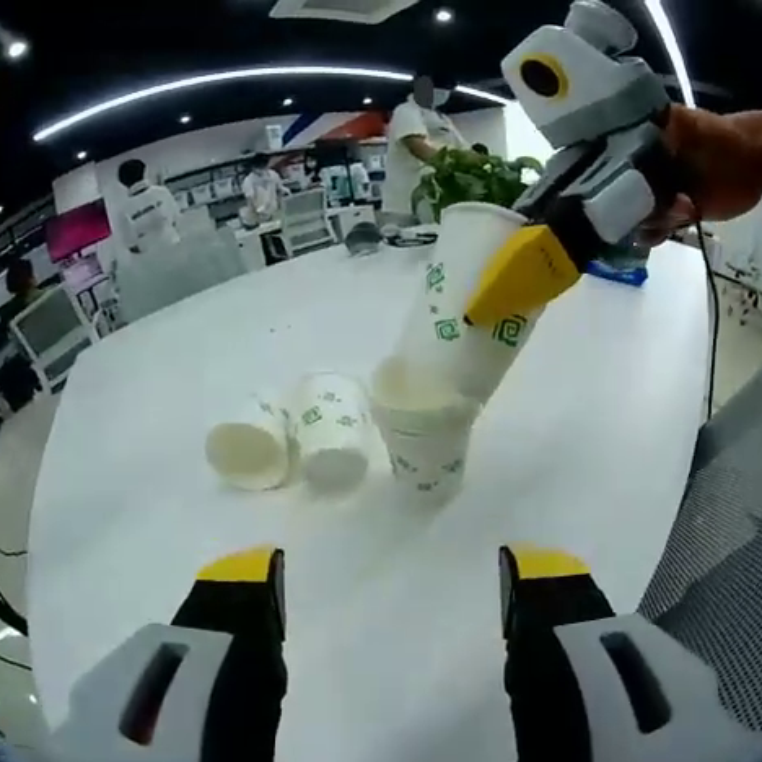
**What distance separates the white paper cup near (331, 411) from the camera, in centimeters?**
That's 27.6 centimeters.

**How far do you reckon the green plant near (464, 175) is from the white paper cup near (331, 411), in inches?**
27.4 inches

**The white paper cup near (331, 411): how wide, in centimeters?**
6.0 centimeters or so.

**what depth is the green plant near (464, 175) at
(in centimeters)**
It's 67.6 centimeters away.

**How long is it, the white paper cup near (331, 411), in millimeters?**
Roughly 103 millimeters.

